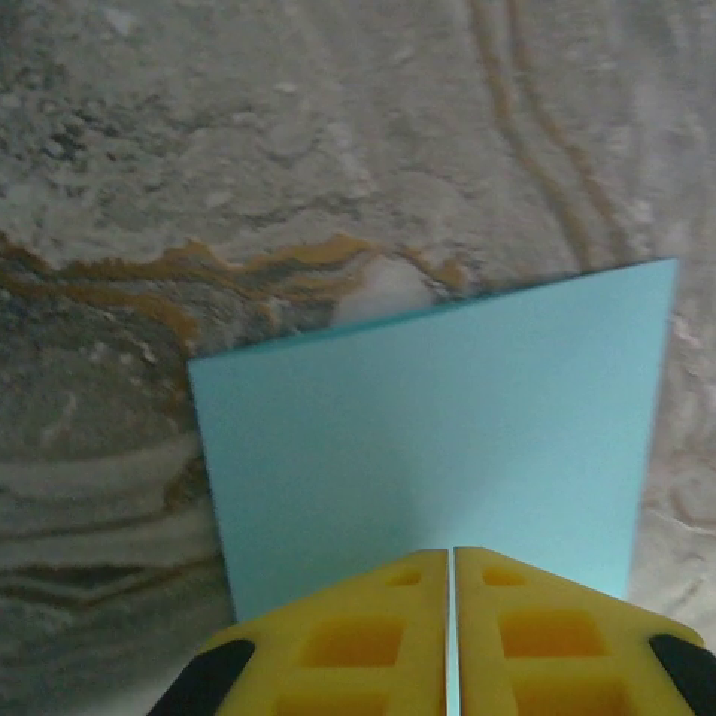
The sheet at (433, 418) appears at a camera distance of 100 mm.
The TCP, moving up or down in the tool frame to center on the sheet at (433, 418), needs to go 20 mm up.
